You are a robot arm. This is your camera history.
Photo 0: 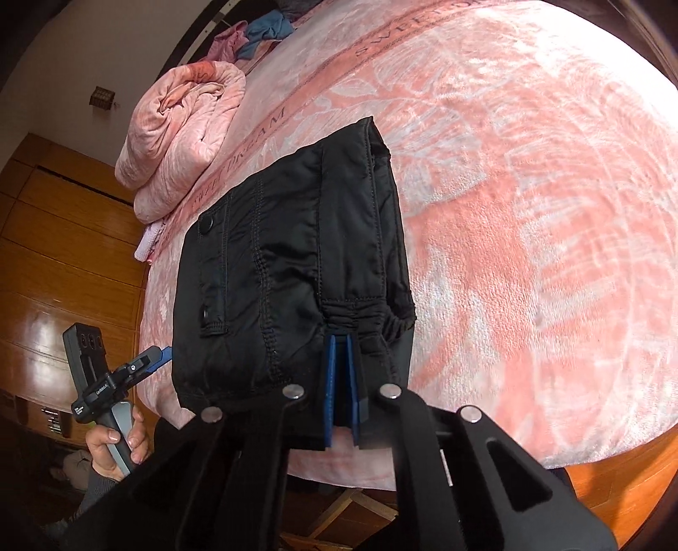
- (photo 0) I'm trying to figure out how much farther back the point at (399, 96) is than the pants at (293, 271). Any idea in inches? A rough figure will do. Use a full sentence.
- The difference in camera distance, the point at (399, 96) minus the pants at (293, 271), is 3 inches.
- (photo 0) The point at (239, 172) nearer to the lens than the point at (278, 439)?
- no
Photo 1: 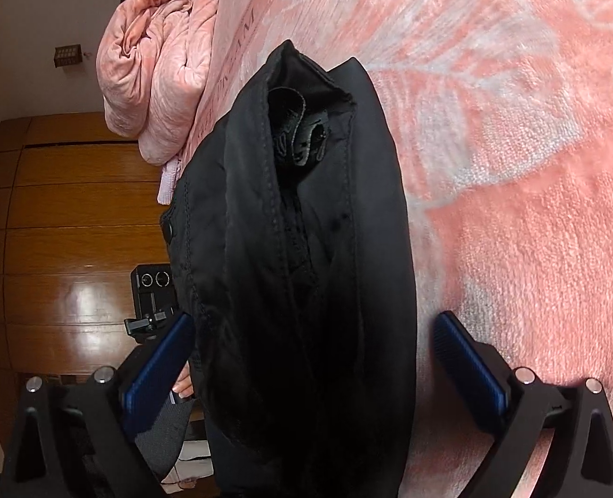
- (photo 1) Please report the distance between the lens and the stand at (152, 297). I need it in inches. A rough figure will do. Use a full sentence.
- Measured from the camera, the stand at (152, 297) is 16 inches away.
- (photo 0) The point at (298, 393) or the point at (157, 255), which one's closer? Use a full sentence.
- Checking the point at (157, 255) against the point at (298, 393), the one with less depth is the point at (298, 393).
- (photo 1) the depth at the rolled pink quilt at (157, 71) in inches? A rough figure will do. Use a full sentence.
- The rolled pink quilt at (157, 71) has a depth from the camera of 26 inches.
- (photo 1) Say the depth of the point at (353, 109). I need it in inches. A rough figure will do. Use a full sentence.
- From the lens, the point at (353, 109) is about 5 inches away.
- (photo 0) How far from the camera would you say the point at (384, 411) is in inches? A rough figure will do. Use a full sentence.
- The point at (384, 411) sits 3 inches from the camera.
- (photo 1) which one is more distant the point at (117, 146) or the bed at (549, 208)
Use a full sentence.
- Of the point at (117, 146) and the bed at (549, 208), the one sitting further away is the point at (117, 146).
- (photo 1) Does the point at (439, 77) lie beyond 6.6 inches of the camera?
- no
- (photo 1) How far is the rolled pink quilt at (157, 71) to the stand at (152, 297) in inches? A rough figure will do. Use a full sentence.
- The distance from the rolled pink quilt at (157, 71) to the stand at (152, 297) is 26 inches.
